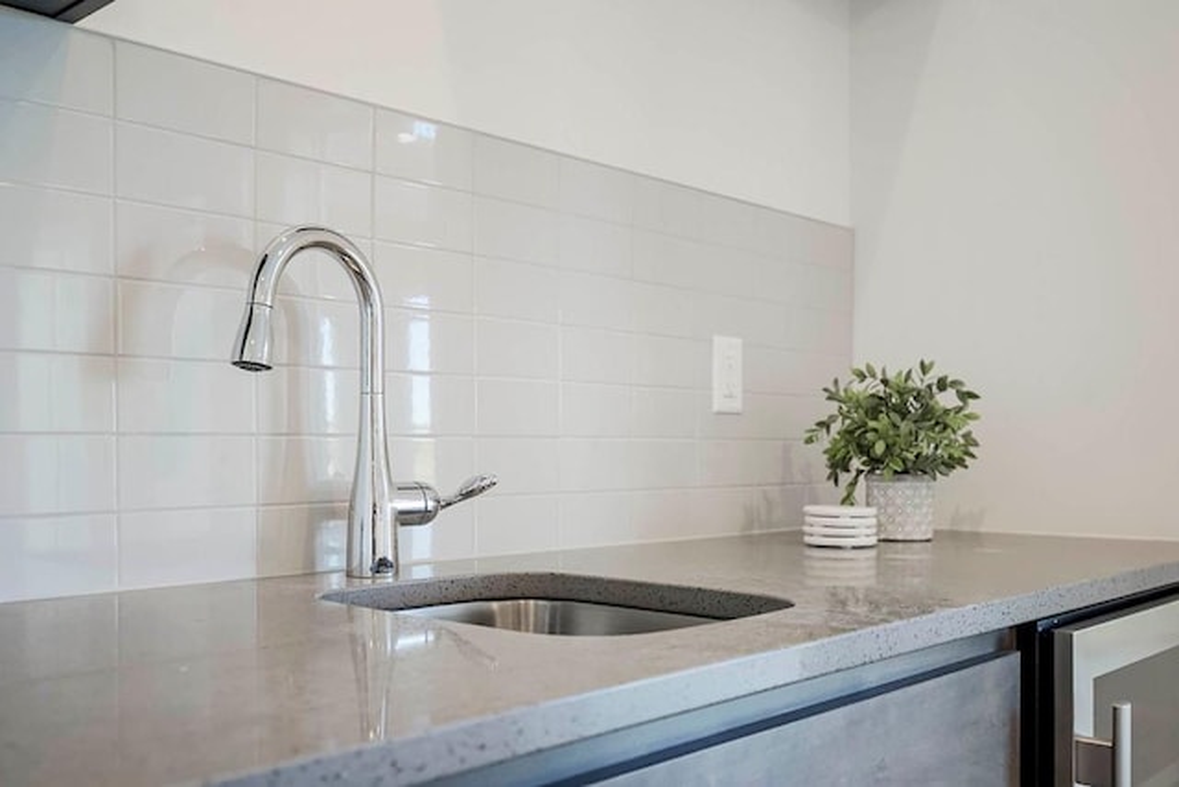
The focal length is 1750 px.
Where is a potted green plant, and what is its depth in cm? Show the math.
Pixel: (898, 441)
Endpoints: (892, 539), (903, 371)
Apparent size = sqrt((903 - 892)^2 + (539 - 371)^2) = 168 px
Actual size: about 23.4 cm
Distance from the camera = focal length * actual size / apparent size = 1750 * 23.4 / 168 = 243.8 cm
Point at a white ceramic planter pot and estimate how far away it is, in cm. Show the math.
Pixel: (903, 507)
Endpoints: (881, 476), (925, 540)
Apparent size = sqrt((925 - 881)^2 + (540 - 476)^2) = 78 px
Actual size: about 10.8 cm
Distance from the camera = focal length * actual size / apparent size = 1750 * 10.8 / 78 = 242.3 cm
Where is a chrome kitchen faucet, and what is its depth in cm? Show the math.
Pixel: (373, 445)
Endpoints: (288, 231), (398, 566)
Apparent size = sqrt((398 - 288)^2 + (566 - 231)^2) = 353 px
Actual size: about 39.2 cm
Distance from the camera = focal length * actual size / apparent size = 1750 * 39.2 / 353 = 194.3 cm
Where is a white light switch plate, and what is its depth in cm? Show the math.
Pixel: (726, 375)
Endpoints: (726, 336), (726, 411)
Apparent size = 411 - 336 = 75 px
Actual size: about 11.0 cm
Distance from the camera = focal length * actual size / apparent size = 1750 * 11.0 / 75 = 256.7 cm
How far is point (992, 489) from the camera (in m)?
2.616
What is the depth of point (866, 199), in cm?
280.8
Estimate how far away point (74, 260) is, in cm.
183.9
